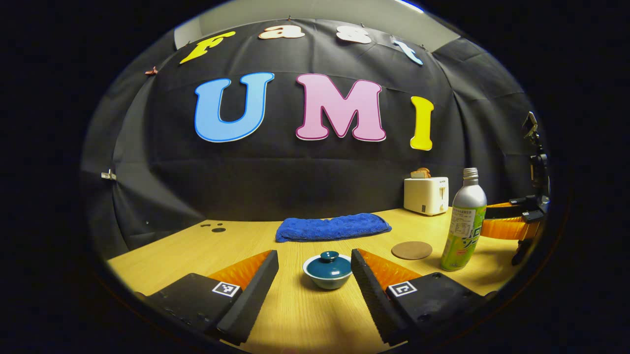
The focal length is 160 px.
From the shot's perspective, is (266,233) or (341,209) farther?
(341,209)

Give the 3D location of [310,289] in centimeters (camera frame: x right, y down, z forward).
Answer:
(-0.4, 18.3, 18.5)

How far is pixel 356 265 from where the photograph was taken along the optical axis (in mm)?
120

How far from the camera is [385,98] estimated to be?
55.1 cm

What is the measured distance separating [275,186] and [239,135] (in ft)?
0.829

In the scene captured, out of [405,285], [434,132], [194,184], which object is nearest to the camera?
[405,285]

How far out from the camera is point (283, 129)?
53.0 cm

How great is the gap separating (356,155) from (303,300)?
0.545 metres

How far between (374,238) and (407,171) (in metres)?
0.416

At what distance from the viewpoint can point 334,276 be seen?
0.554ft

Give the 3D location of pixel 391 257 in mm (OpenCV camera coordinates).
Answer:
(157, 171, 254)

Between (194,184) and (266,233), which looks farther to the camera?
(194,184)

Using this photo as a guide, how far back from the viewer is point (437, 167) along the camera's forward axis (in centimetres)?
59.0

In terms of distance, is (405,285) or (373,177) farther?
(373,177)

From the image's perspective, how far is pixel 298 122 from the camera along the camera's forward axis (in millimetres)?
532

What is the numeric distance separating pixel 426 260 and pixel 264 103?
0.714m

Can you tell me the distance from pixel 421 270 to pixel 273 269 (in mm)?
243

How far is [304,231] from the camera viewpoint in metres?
0.405

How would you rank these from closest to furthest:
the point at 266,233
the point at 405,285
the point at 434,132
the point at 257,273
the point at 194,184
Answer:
1. the point at 405,285
2. the point at 257,273
3. the point at 266,233
4. the point at 194,184
5. the point at 434,132

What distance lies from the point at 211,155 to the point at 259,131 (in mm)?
216

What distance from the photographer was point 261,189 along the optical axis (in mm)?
563

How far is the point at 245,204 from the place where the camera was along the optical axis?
1.870 feet

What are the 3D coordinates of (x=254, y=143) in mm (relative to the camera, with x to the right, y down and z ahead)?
(-214, -162, 526)
